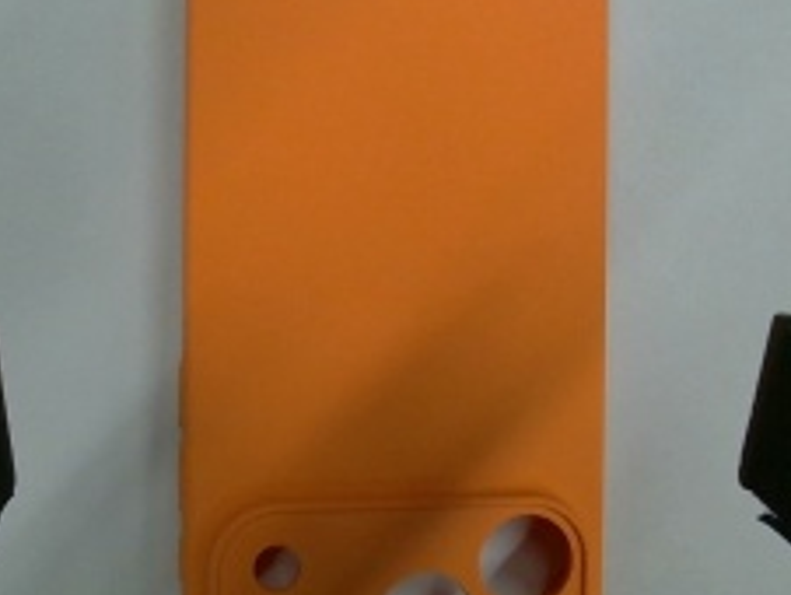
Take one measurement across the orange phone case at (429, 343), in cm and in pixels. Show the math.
True size ≈ 7.4 cm
Edges: (183, 343), (603, 343)
Apparent size = 603 − 183 = 420 px
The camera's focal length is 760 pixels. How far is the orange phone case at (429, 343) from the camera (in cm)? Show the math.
Depth = focal length × true size ÷ apparent size = 760 × 7.4 ÷ 420 = 13.4 cm
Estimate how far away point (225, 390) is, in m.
0.126
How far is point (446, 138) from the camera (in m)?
0.131
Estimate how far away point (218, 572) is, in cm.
12.5
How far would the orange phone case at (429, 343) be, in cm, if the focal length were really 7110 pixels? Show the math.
Depth = focal length × true size ÷ apparent size = 7110 × 7.4 ÷ 420 = 125.3 cm
